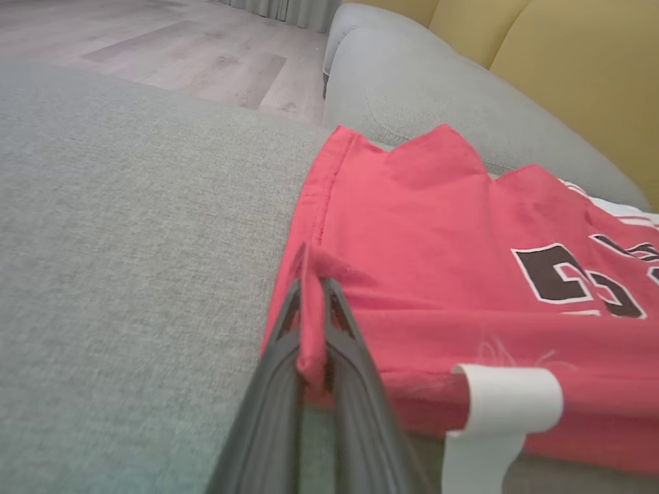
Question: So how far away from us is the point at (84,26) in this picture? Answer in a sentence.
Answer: The camera is separated from the point at (84,26) by 1529mm.

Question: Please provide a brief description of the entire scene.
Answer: A red piece of fabric with black and white lettering lies on a grey upholstered seat, with part of it raised between the dark fingers of a gripper. A white strip stands out near the bottom of the fabric. Behind it are a rounded grey cushion or armrest, yellow upholstery and a pale plank floor.

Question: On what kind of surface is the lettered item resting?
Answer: It is resting on a grey upholstered seat, apparently that of a sofa.

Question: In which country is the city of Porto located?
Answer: Portugal

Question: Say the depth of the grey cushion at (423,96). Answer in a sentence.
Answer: The distance from the camera to the grey cushion at (423,96) is 601mm.

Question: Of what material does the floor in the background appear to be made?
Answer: Wood or wood-effect planks

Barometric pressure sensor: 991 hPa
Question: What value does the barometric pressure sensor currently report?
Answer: The barometric pressure sensor reports 991 hPa.

